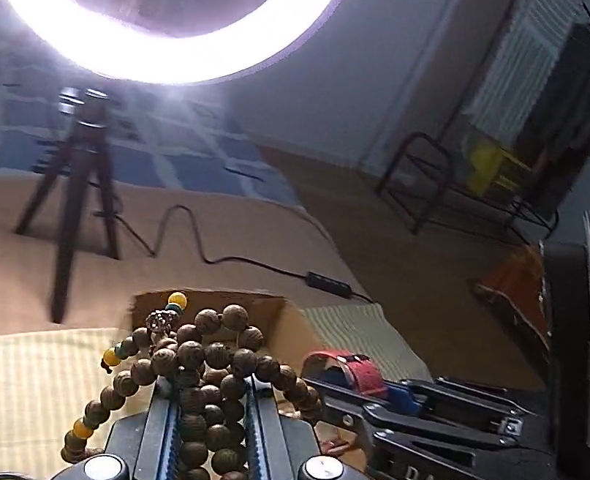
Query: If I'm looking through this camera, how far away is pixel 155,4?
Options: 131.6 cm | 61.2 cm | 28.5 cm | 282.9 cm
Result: 28.5 cm
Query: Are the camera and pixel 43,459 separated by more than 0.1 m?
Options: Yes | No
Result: Yes
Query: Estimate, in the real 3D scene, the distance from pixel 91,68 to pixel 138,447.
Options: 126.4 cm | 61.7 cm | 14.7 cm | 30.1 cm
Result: 30.1 cm
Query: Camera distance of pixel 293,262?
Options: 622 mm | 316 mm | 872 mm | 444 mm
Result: 622 mm
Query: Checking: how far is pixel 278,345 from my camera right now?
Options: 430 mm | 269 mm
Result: 430 mm
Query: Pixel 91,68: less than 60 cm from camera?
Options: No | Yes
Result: Yes
